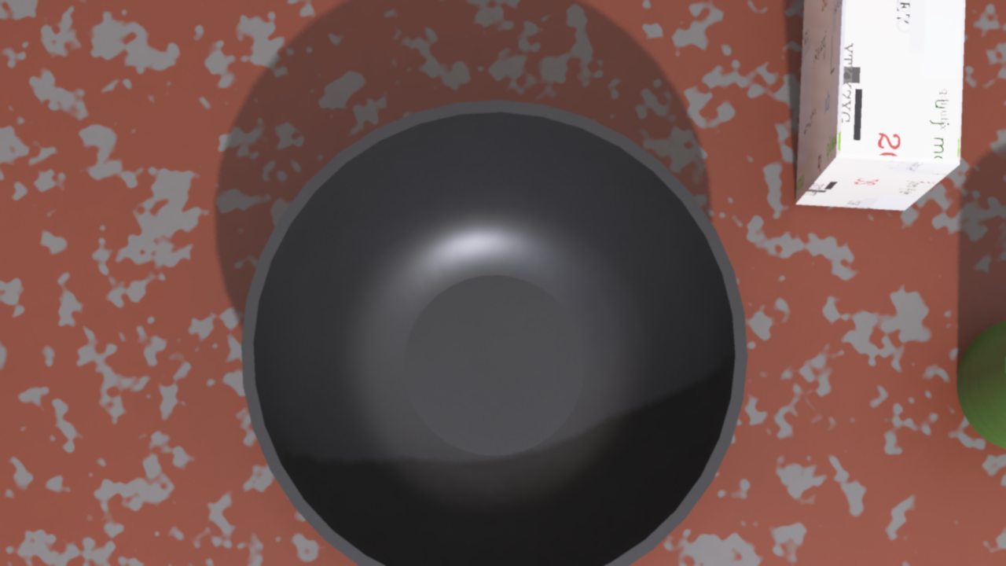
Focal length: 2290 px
> Compute the depth of the spot at pixel 536,358 in camera coordinates. I need it in cm.
60.2
> Depth estimate for the spot at pixel 130,329, please. I need it in cm.
60.6
> How far from the camera would you say the spot at pixel 376,197 is? I need it in cm.
58.5
> How far from the camera would you say the spot at pixel 717,354 is? I need it in cm.
56.9
